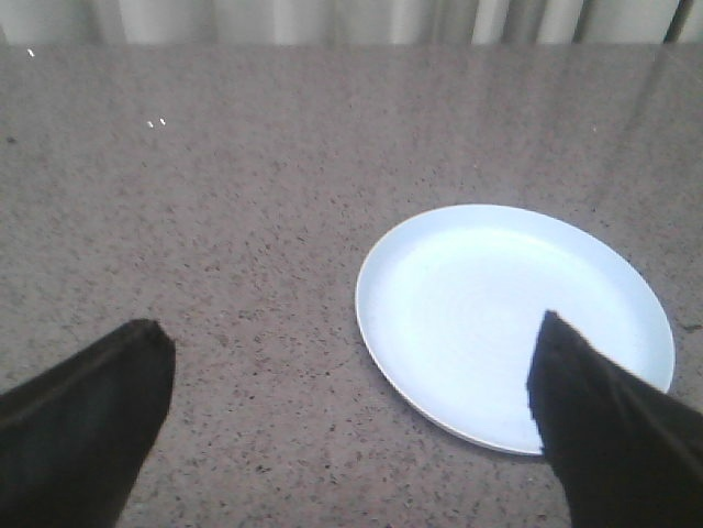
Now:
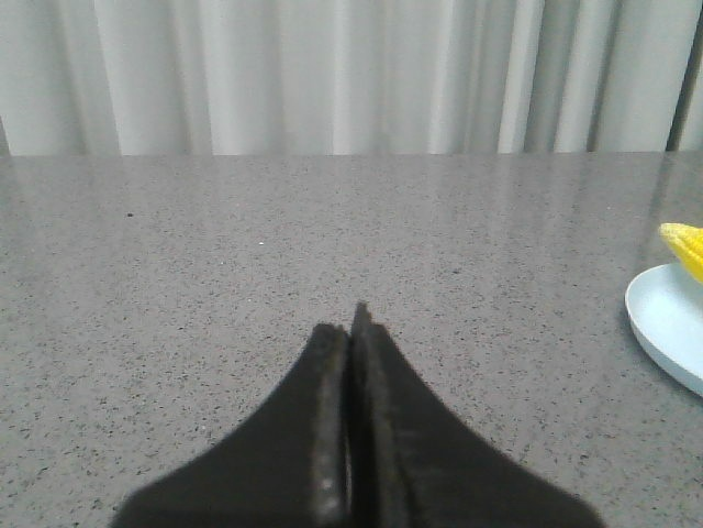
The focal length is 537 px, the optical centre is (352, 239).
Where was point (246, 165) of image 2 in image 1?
[166, 58]
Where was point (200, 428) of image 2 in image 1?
hidden
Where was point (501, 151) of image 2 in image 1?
[476, 38]
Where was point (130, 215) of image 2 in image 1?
[14, 140]
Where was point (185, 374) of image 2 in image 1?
hidden
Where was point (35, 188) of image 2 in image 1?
out of view
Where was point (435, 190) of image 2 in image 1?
[395, 102]
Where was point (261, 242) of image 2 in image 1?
[180, 185]
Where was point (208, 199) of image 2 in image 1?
[115, 114]
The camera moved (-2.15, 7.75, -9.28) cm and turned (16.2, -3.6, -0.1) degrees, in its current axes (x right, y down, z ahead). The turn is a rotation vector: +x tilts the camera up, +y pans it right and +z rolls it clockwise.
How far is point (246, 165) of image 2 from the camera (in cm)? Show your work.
Match in image 1: (166, 58)
Lens distortion: small
Corrected for the turn = (166, 58) rotated by (-16.2, 3.6, 0.1) degrees = (212, 218)
Shift in y = 218 − 165 = 53 px
Pixels from centre = 218 − 239 = -21 px
Depth = (focal length × move down − pixels from centre × move ahead) ÷ shift = (537 × 7.75 − (-21) × (-9.28)) ÷ 53 = (4161.75 − 194.88) ÷ 53 = 3966.87 ÷ 53 = 74.8 cm
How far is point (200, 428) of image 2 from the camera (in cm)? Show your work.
Match in image 1: hidden, so can't triangulate
Estimated depth ≈ 31.6 cm
